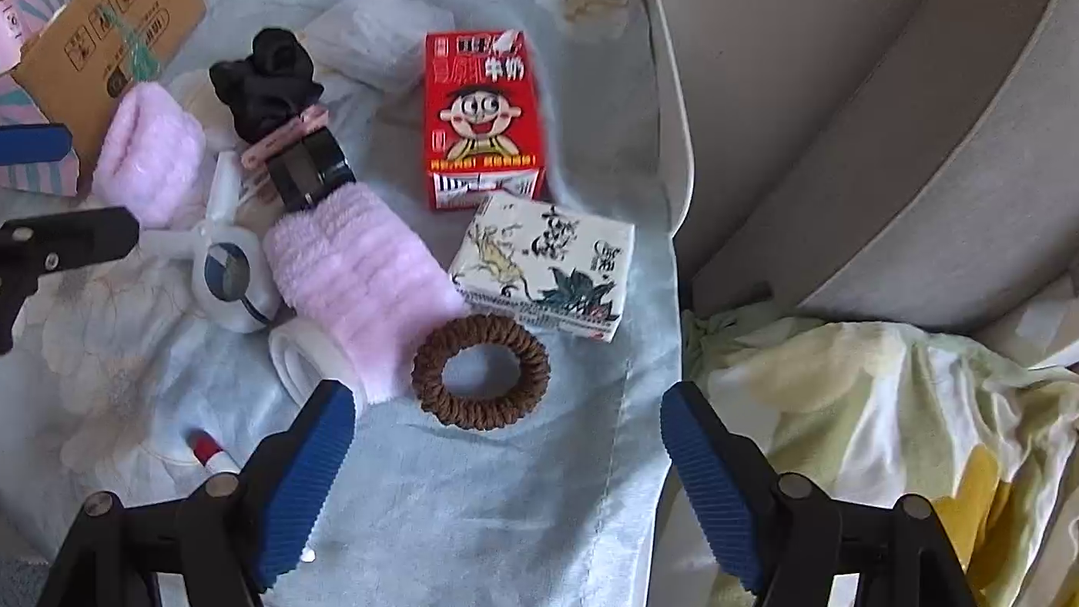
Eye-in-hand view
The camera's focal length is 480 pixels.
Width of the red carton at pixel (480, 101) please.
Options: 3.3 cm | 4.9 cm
4.9 cm
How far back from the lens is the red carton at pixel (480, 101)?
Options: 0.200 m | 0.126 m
0.200 m
